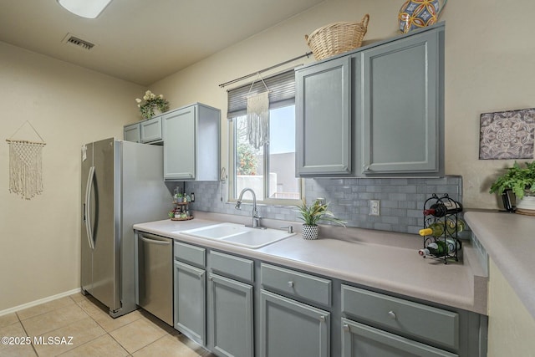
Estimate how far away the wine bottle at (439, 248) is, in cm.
129.9
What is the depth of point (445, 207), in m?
1.295
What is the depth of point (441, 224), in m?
1.372
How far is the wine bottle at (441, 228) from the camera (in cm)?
134.3
